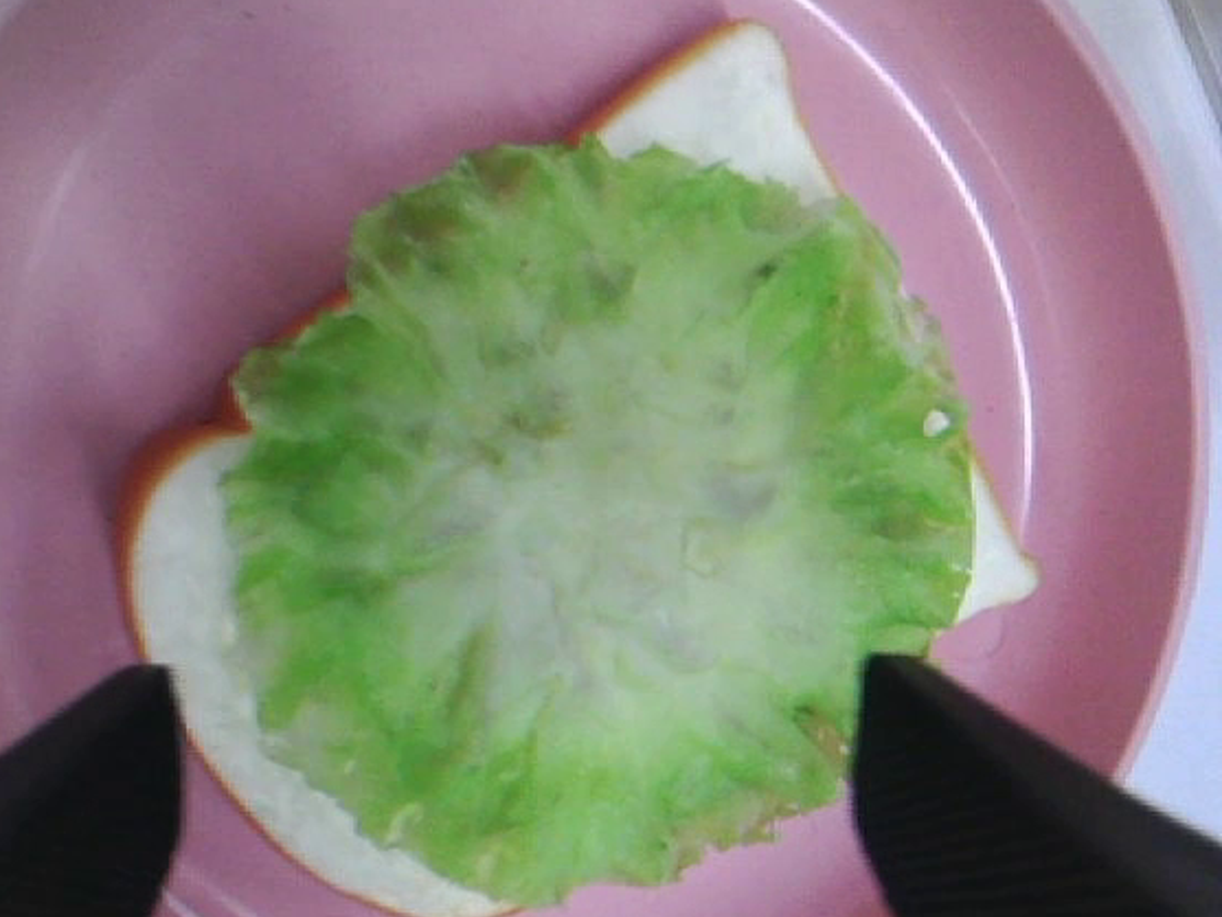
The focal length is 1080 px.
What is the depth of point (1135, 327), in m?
0.19
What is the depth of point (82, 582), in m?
0.16
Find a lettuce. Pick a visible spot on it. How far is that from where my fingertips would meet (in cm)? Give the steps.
Where the fingertips would meet: at (515, 736), depth ~ 12.1 cm
Lettuce: at (591, 499), depth ~ 16.3 cm
Forward = object depth - fingertip depth = 16.3 - 12.1 = 4.2 cm
Right of the fingertips ~ 1.1 cm
Down from the fingertips ~ -2.5 cm
Straight-line distance = sqrt(forward**2 + right**2 + down**2) = sqrt(4.2**2 + 1.1**2 + (-2.5)**2) = 5.0 cm
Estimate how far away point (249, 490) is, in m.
0.15
